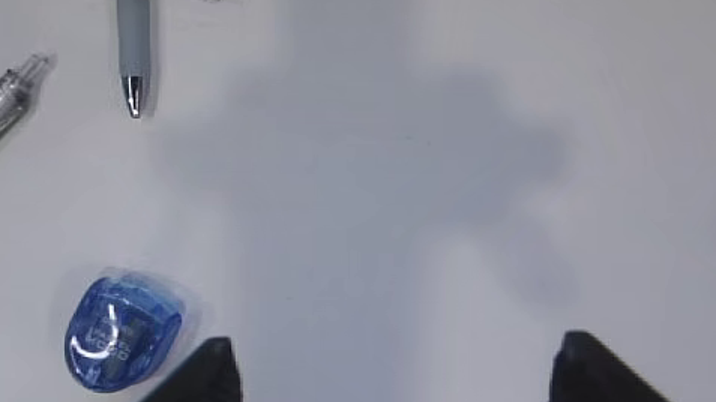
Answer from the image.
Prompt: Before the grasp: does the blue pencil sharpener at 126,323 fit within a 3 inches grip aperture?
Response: Yes

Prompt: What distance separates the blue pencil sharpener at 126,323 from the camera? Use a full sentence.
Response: Looking through the camera, the blue pencil sharpener at 126,323 is about 11.1 inches away.

